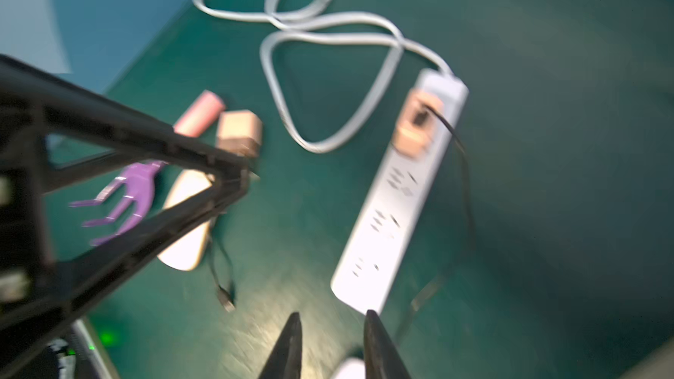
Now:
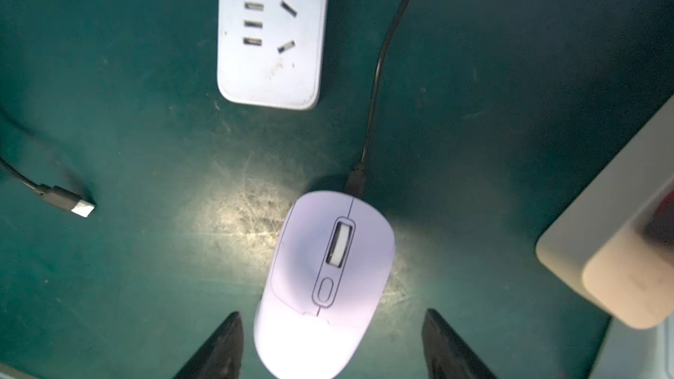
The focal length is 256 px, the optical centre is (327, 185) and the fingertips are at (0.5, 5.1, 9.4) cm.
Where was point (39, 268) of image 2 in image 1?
[183, 328]
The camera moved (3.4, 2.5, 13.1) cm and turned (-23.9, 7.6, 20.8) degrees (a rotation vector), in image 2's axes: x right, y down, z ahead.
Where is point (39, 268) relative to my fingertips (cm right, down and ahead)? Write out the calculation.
In image 1: (183, 328)
Lens distortion: small
With the camera's turn undone = (183, 328) rotated by (23.9, -7.6, -20.8) degrees = (202, 257)
Disparity in x = 202 - 39 = 163 px
Pixels from centre = 202 - 327 = -125 px
Depth = (focal length * move right - pixels from centre * move ahead) / disparity = (256 * 3.4 - (-125) * 13.1) / 163 = (870.4 - (-1637.5)) / 163 = 2507.9 / 163 = 15.4 cm
Right of the camera: about -17.3 cm
Down from the camera: about 4.7 cm
From the fingertips = (right, down, depth) - fingertips = (-17.3, 4.7, 15.4) - (0.5, 5.1, 9.4) = (-17.8, -0.4, 6.0) cm
Between the fingers? no
